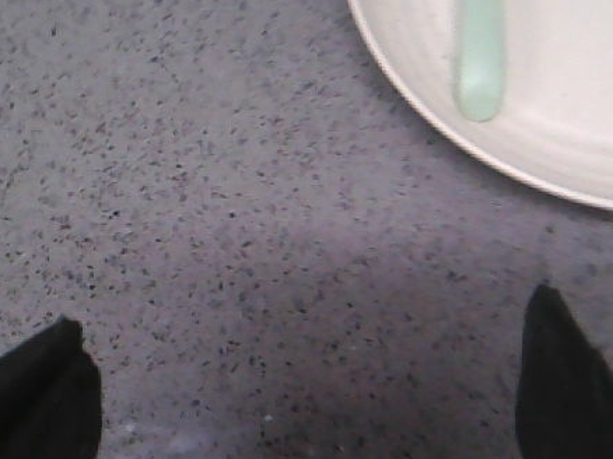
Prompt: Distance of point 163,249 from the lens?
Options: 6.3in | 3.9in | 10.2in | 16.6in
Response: 10.2in

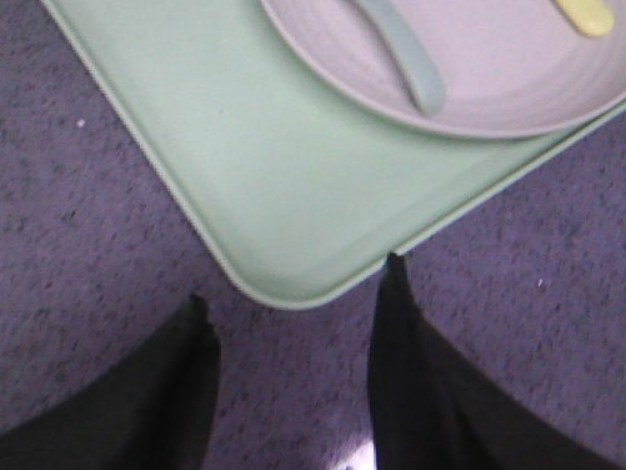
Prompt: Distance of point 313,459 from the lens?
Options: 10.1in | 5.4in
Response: 10.1in

